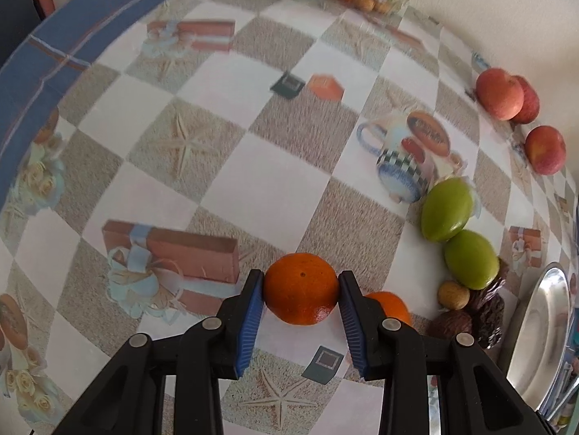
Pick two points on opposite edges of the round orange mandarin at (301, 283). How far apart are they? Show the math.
Actual size ≈ 3.5 cm
Edge pixels: (301, 252), (301, 326)
Apparent size = 326 - 252 = 74 px
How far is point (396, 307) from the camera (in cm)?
13.1
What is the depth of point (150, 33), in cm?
16.6
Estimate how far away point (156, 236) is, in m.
0.136
